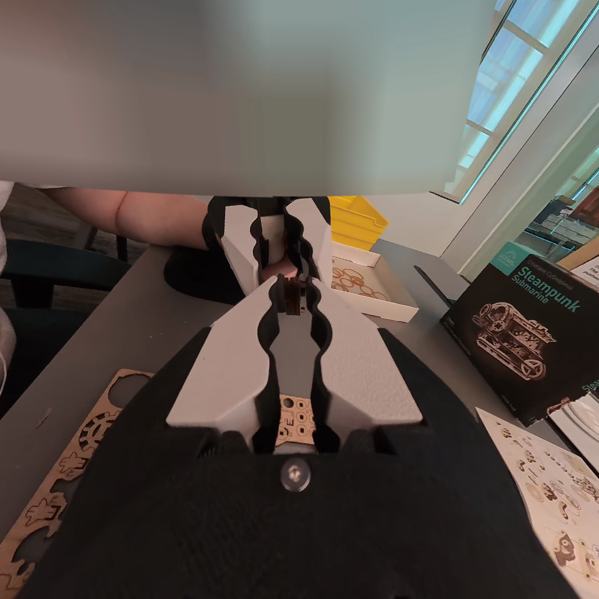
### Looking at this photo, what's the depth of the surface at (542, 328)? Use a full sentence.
The depth of the surface at (542, 328) is 12.6 in.

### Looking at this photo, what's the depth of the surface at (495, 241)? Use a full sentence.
The depth of the surface at (495, 241) is 118.1 in.

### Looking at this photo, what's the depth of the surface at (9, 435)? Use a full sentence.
The depth of the surface at (9, 435) is 6.3 in.

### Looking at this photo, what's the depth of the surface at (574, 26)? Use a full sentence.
The depth of the surface at (574, 26) is 87.0 in.

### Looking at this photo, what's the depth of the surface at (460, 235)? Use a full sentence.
The depth of the surface at (460, 235) is 126.2 in.

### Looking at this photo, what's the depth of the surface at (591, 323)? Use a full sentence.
The depth of the surface at (591, 323) is 11.0 in.

